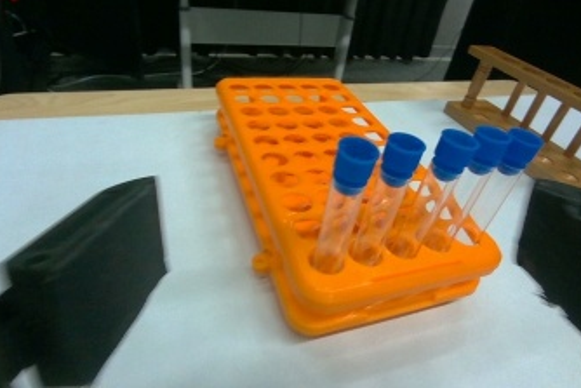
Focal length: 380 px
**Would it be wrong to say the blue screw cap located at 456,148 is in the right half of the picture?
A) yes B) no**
B) no

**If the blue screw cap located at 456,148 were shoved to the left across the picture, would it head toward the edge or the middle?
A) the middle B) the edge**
A) the middle

